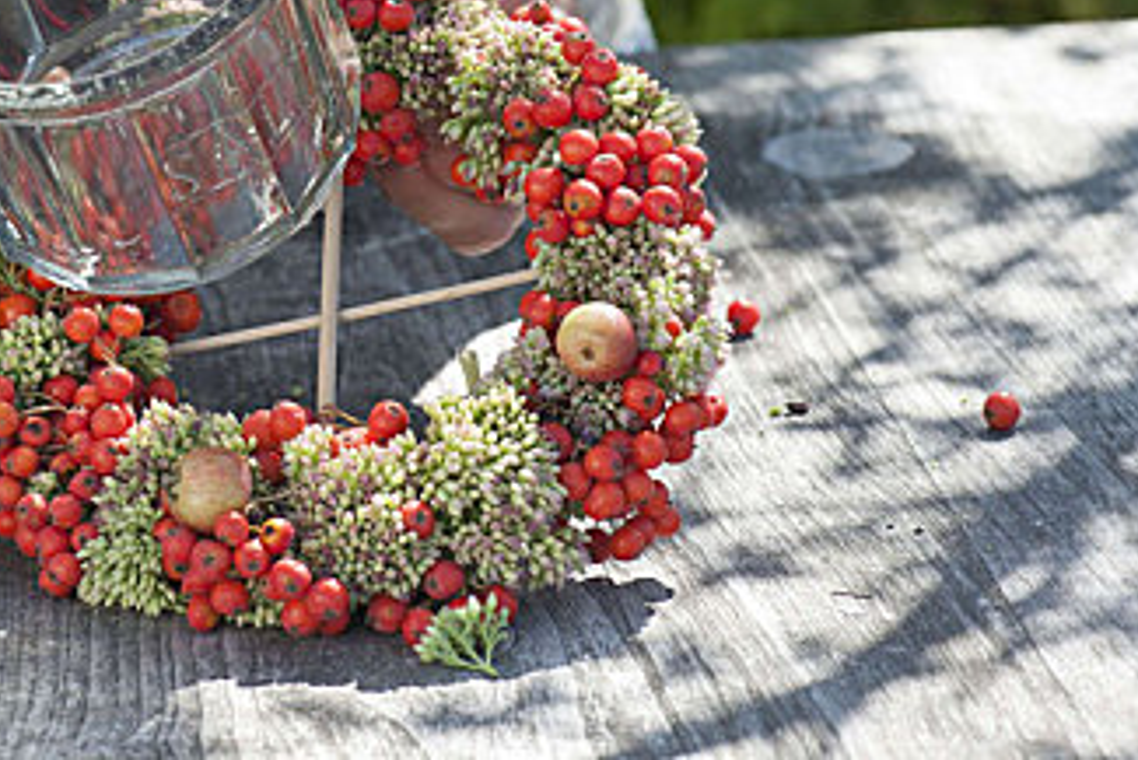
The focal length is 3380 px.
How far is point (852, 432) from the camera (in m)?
1.04
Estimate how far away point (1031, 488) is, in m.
1.01
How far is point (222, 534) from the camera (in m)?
0.94
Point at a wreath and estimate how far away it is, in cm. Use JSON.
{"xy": [372, 474], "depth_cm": 94.9}
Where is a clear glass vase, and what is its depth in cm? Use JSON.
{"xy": [131, 43], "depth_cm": 99.7}
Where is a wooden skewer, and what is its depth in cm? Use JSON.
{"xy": [358, 313], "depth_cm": 102.1}
